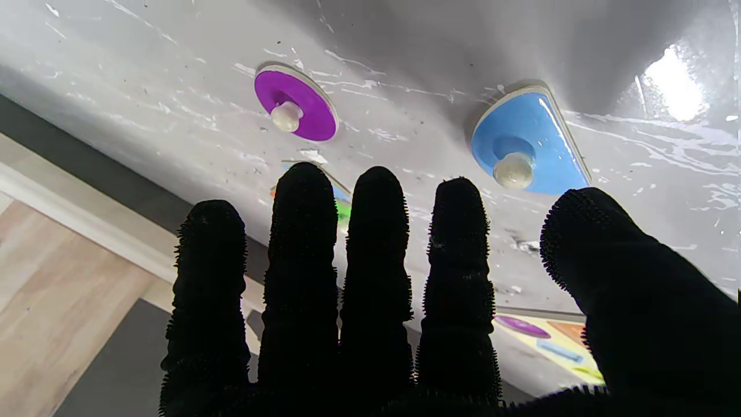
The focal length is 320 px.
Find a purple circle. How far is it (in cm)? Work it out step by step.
Pixel: (279, 87)
Edge pixels: (259, 73), (334, 133)
Size in pixels = √((334 − 259)² + (133 − 73)²) = 96 px
Actual size ≈ 4.2 cm
Depth = focal length × actual size ÷ size in pixels = 320 × 4.2 ÷ 96 = 14.0 cm
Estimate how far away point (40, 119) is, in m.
0.443
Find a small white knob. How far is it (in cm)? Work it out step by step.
Pixel: (286, 113)
Edge pixels: (277, 106), (298, 127)
Size in pixels = √((298 − 277)² + (127 − 106)²) = 30 px
Actual size ≈ 1.3 cm
Depth = focal length × actual size ÷ size in pixels = 320 × 1.3 ÷ 30 = 13.9 cm
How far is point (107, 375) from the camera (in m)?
0.437
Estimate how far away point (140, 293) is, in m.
0.461
